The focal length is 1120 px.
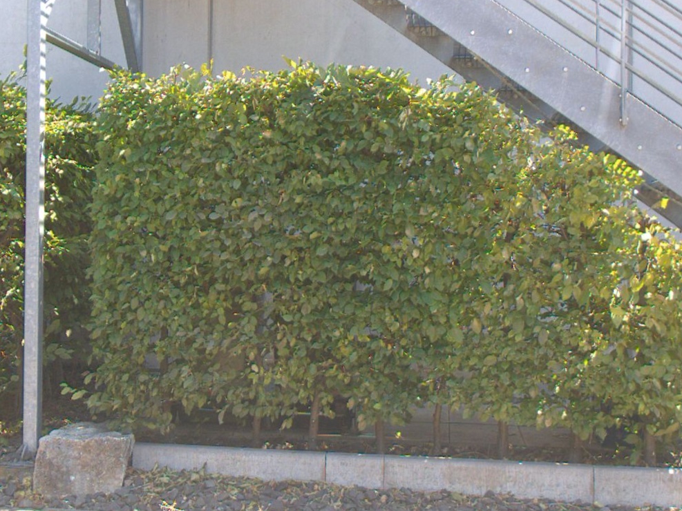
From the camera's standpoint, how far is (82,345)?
23.6 ft

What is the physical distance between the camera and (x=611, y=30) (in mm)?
6534

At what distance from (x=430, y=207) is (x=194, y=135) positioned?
4.03 feet

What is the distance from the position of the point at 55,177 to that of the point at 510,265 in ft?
8.85

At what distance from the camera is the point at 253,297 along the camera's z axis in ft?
18.6

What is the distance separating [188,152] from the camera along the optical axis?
5535 mm

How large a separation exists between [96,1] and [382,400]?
369 cm

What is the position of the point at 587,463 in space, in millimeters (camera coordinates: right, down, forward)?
(1236, 996, 5825)

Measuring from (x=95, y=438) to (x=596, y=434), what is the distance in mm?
2857

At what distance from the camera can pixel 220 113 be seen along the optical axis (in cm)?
560

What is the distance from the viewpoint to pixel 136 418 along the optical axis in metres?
5.70

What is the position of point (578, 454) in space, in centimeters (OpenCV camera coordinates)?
(119, 96, 586)

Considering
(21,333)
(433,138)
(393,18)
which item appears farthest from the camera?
(393,18)

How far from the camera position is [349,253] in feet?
18.1

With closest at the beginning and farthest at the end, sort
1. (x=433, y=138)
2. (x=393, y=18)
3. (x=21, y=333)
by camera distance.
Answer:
(x=433, y=138) → (x=21, y=333) → (x=393, y=18)

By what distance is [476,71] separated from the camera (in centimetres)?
650

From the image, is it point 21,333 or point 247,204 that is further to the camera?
point 21,333

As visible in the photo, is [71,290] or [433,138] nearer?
[433,138]

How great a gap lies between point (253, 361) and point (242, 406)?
552mm

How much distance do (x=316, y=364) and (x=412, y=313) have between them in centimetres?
56

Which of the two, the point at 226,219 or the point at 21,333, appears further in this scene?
the point at 21,333

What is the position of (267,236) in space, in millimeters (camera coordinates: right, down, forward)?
(-370, -91, 5573)

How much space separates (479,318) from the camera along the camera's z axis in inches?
217
